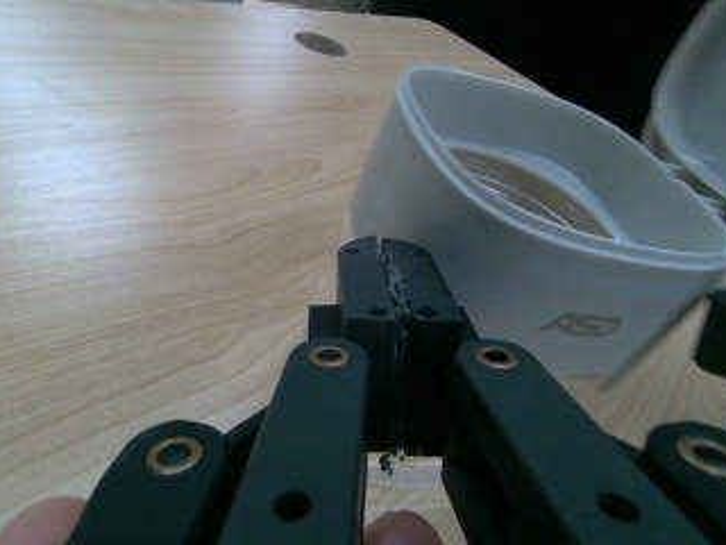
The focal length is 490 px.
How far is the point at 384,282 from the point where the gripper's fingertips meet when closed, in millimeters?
17

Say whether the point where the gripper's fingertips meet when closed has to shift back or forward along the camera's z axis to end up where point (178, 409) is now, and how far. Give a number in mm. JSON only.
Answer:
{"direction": "forward", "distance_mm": 37}

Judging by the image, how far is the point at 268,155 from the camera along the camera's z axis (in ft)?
0.89

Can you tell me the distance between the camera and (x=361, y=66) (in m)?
0.43

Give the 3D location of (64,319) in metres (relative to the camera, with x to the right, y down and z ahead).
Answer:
(-0.100, 0.015, 0.157)

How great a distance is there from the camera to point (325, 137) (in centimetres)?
31.1

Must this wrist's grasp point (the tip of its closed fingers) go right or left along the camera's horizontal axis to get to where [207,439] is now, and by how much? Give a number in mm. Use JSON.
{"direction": "left", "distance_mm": 22}

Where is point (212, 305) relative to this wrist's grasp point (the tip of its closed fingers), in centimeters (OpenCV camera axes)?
(-6.0, 1.0, 7.1)

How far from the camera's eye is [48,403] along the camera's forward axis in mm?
136

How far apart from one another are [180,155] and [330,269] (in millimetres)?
101

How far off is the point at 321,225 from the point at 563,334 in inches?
5.84

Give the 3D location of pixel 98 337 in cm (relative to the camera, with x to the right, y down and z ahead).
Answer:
(-8.7, 2.1, 15.7)

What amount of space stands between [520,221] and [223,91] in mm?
269

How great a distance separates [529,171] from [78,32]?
302 mm

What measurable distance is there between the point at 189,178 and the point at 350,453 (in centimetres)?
20.7

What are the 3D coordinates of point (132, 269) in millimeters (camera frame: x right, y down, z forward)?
(-88, -1, 182)

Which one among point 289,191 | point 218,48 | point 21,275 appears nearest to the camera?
point 21,275

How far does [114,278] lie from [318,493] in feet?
0.51

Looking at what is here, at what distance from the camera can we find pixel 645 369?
0.805 feet

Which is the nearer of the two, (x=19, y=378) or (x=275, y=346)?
(x=19, y=378)

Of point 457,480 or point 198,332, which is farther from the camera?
point 198,332

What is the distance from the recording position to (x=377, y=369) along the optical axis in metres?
0.08

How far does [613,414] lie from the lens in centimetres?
21.4

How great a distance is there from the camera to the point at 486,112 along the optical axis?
174 millimetres

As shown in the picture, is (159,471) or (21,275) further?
(21,275)

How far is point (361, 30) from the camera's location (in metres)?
0.51

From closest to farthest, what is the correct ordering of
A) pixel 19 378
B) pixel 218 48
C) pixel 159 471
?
pixel 159 471 → pixel 19 378 → pixel 218 48
